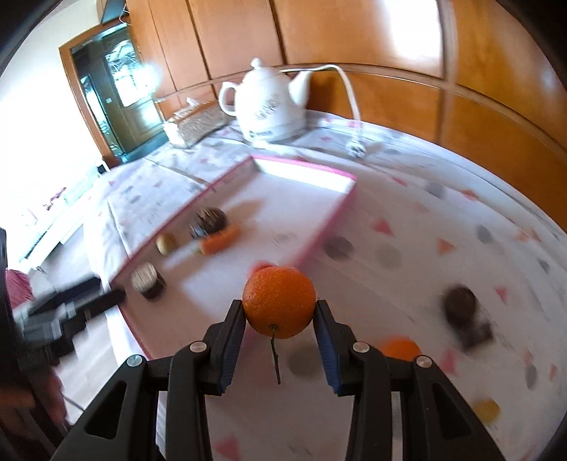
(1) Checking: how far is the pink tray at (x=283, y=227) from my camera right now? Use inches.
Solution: 10.0
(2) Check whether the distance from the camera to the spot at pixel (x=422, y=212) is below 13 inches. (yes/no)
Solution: yes
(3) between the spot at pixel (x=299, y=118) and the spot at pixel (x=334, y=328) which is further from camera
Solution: spot at pixel (x=299, y=118)
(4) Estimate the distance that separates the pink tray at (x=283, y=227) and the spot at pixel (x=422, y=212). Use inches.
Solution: 7.2
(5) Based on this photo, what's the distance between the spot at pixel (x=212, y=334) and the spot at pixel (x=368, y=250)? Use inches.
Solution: 7.2
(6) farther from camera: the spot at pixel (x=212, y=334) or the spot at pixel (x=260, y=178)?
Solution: spot at pixel (x=260, y=178)
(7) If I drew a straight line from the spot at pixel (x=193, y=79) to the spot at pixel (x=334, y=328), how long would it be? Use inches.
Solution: 39.5
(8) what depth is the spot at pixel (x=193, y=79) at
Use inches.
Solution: 25.9
